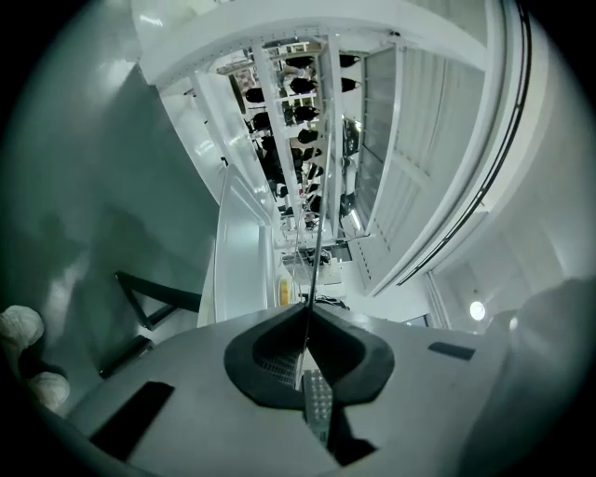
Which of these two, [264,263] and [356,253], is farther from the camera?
[356,253]

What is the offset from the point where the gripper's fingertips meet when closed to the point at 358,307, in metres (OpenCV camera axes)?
(1.754, 2.070, 3.719)

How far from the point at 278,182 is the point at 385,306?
449.6cm

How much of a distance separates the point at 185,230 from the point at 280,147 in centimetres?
87.2

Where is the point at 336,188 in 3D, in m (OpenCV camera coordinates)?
(0.312, -0.427, 1.164)

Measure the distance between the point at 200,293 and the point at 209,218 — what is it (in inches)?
24.24

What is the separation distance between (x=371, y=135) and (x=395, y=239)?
7.397 feet

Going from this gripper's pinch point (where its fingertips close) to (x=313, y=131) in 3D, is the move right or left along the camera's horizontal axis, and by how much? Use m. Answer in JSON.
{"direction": "right", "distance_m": 0.122}

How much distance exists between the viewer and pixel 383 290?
3394 mm

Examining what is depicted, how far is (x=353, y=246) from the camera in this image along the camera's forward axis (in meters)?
5.173

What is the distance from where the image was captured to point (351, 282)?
4.313 metres

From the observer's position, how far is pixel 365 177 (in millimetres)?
1466

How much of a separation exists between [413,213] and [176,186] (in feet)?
9.711

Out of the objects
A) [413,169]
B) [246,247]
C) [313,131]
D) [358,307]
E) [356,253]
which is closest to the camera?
[246,247]

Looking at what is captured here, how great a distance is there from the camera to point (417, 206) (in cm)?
181.6

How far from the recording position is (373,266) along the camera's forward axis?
12.827 feet

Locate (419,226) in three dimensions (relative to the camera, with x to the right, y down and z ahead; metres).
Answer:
(1.636, -0.151, 1.603)

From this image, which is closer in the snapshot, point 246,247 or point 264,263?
point 246,247

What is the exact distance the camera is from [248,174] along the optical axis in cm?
114.5

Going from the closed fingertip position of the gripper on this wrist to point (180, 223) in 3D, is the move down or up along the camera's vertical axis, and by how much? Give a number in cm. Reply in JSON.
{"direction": "up", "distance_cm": 15.1}

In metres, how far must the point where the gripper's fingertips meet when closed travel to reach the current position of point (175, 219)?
1.044

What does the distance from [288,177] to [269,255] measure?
0.904m

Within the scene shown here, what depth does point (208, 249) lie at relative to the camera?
1.022 m

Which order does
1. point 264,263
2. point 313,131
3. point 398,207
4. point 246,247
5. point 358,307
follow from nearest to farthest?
point 246,247 < point 264,263 < point 313,131 < point 398,207 < point 358,307

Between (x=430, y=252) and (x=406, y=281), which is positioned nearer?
(x=430, y=252)

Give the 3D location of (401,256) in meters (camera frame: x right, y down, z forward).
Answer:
(1.729, 0.323, 2.100)

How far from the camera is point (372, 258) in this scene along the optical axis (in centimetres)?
391.8
